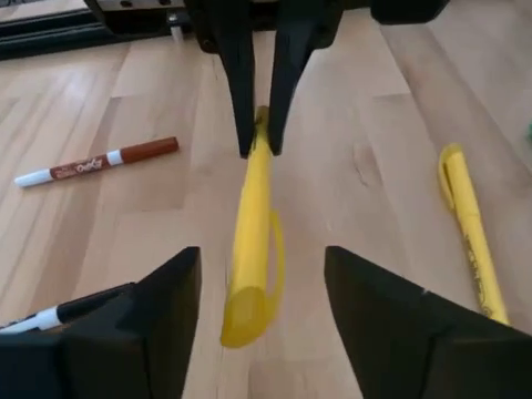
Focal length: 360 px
Q1. If the photo is rotated 90 degrees clockwise, which ends up farther right: the yellow marker located at (251, 304) or the orange-and-white marker located at (131, 154)?
A1. the orange-and-white marker

Q2. Calling sorted(objects, key=lambda o: o.y) on pixel coordinates with y pointing down, which is first, the orange-and-white marker located at (131, 154) or the yellow marker located at (251, 304)?
A2. the orange-and-white marker

Q3. Suppose the orange-and-white marker located at (131, 154) gets packed so it sits right over the yellow marker located at (251, 304). In the photo, does the orange-and-white marker located at (131, 154) move right or left?
A3. right

Q4. Suppose this picture is shown in a mirrored, selfie-style preview. Does the yellow marker located at (251, 304) appear on the right or left side of the orange-and-white marker located at (131, 154)?
A4. left

